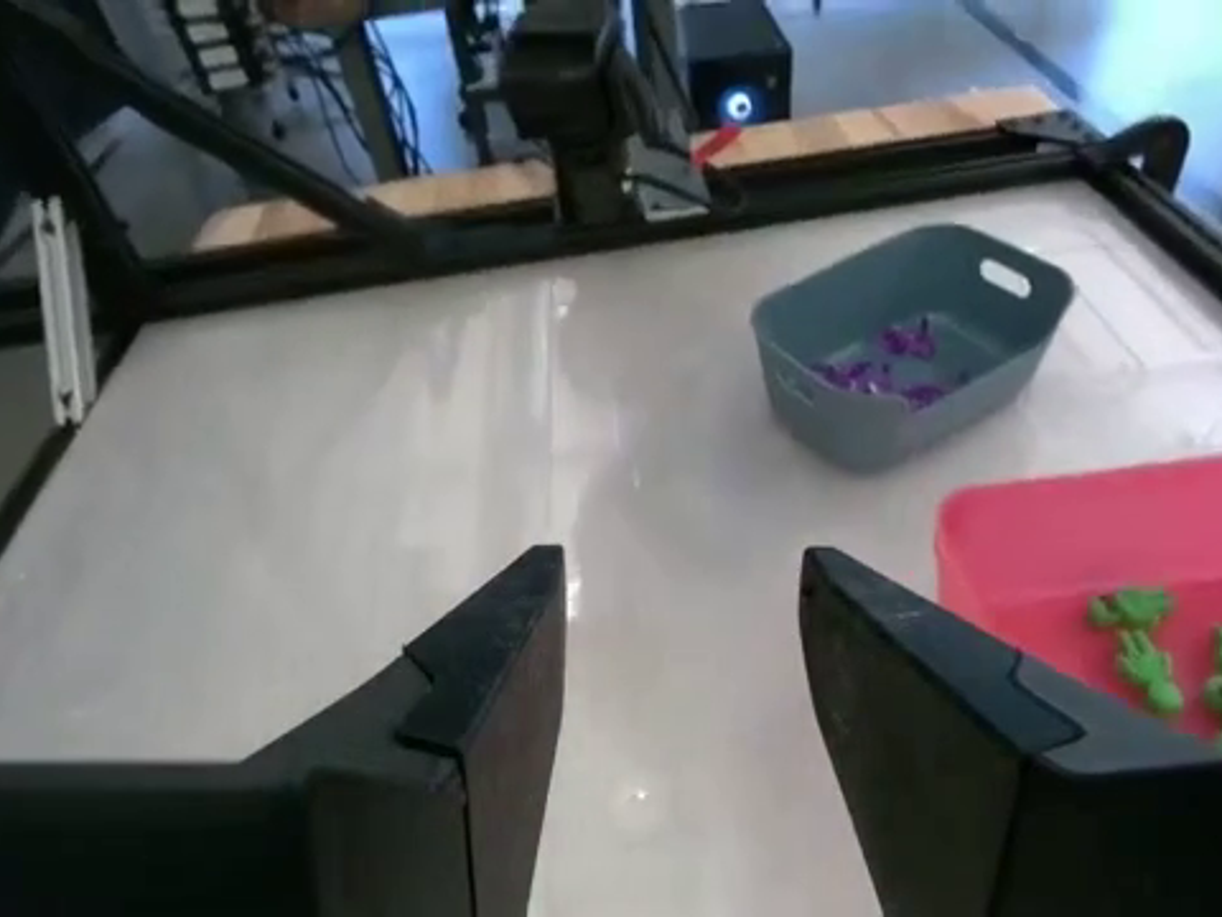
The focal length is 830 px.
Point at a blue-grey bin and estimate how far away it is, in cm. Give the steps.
Location: (818, 419)
Edge pixels: (772, 407), (1062, 270)
Span in pixels = √((1062 - 772)² + (407 - 270)²) = 321 px
Physical span ≈ 17.2 cm
Distance = focal length × physical span / span in pixels = 830 × 17.2 / 321 = 44.5 cm
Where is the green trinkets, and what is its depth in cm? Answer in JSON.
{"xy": [1151, 673], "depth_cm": 31.1}
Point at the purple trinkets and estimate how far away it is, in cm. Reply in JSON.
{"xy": [910, 342], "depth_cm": 47.7}
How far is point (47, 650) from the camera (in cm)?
40.7
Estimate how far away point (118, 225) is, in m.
0.603
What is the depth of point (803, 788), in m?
0.311
